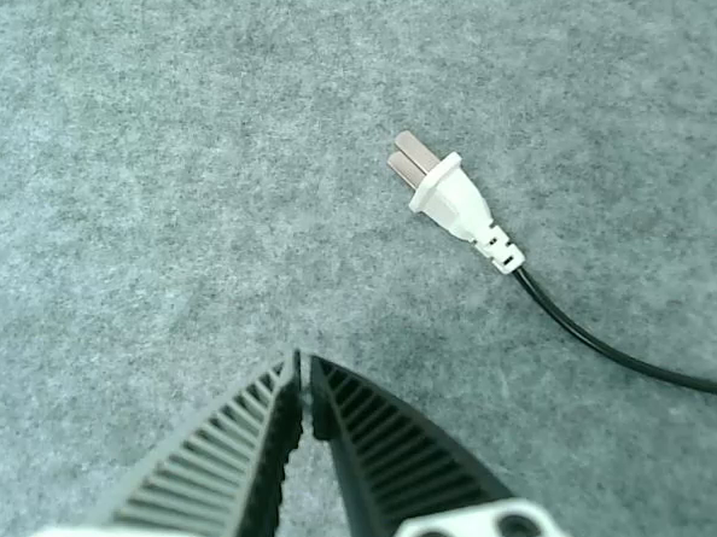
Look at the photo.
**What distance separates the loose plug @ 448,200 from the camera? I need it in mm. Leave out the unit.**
150

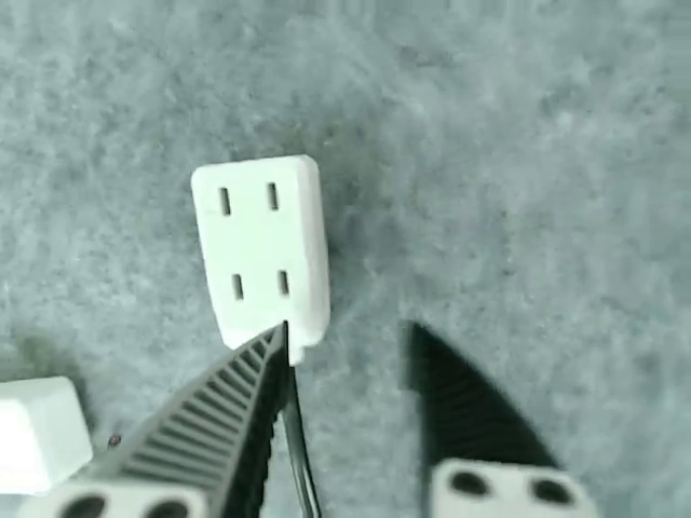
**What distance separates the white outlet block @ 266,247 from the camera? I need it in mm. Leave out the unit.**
130

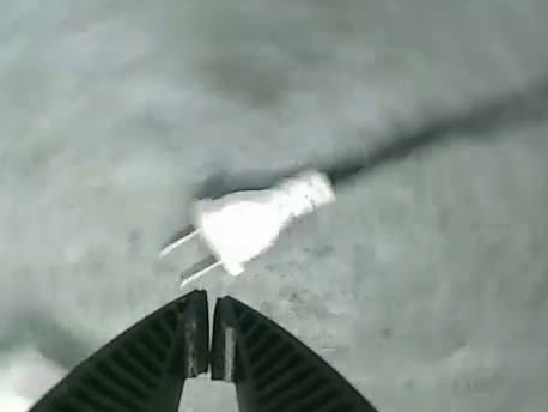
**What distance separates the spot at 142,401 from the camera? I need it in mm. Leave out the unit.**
91

